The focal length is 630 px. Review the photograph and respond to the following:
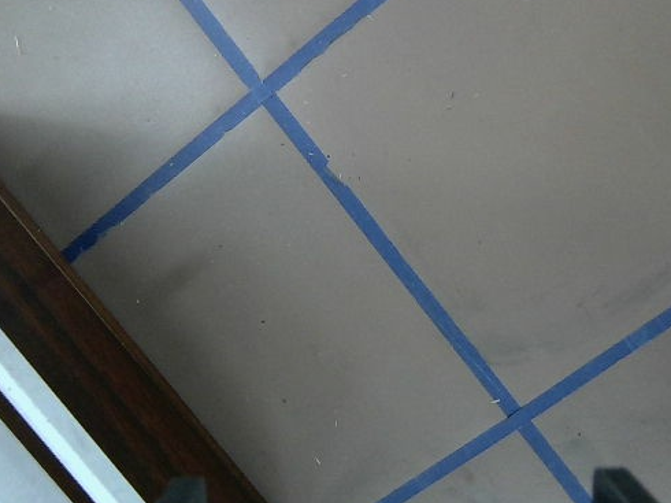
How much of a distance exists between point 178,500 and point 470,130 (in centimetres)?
27.4

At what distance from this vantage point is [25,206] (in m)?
0.39

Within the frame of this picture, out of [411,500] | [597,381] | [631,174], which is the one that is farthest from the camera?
[411,500]

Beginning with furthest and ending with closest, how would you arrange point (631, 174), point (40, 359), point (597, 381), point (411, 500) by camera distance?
point (411, 500), point (597, 381), point (631, 174), point (40, 359)

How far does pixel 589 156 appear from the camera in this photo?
34.9cm

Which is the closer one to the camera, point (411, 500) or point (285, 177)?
point (285, 177)

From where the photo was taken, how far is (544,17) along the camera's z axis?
338 millimetres

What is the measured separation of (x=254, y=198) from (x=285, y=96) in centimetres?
6.2

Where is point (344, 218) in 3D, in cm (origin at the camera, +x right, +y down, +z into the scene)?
(0.5, -1.9, 37.2)

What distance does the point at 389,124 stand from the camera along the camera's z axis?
0.36 m

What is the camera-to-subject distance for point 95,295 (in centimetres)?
39.6

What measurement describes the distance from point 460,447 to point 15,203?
309mm

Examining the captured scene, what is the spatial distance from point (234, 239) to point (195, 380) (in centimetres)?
9.5

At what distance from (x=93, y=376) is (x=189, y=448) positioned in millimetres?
73

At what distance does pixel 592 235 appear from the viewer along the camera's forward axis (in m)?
0.36

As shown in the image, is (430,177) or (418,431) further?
(418,431)

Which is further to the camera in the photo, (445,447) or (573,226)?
(445,447)

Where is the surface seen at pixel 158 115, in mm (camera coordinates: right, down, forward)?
(-104, -80, 374)

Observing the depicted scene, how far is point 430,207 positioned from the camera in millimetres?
364

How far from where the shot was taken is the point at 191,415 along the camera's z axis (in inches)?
15.66

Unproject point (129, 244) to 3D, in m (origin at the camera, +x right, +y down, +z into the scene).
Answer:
(-0.126, -0.004, 0.390)

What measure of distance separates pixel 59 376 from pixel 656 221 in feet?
1.08

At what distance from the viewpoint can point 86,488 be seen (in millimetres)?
240
